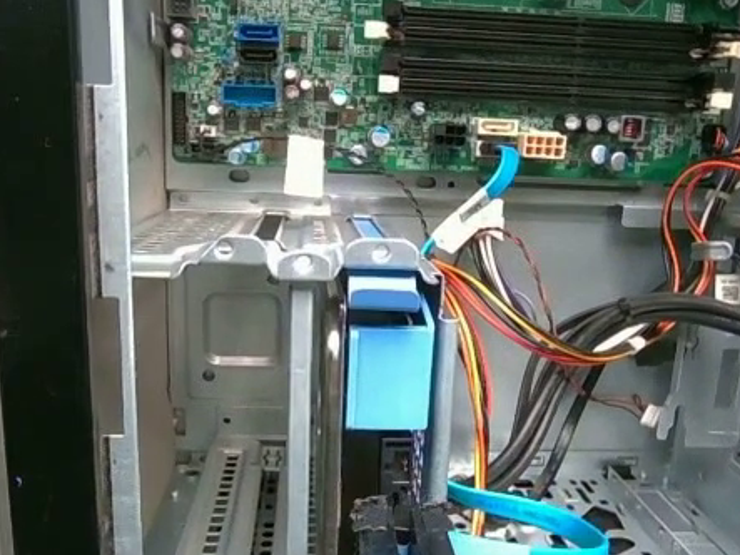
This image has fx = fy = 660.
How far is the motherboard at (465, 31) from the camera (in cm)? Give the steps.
Real size ≈ 23.5 cm
Edge pixels: (169, 31), (739, 31)
Size in the image = 739 - 169 = 570 px
Distance from the camera = focal length × real size / size in the image = 660 × 23.5 / 570 = 27.2 cm
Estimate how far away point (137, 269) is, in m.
0.15
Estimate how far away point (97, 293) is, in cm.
14.3
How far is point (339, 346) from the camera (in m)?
0.16
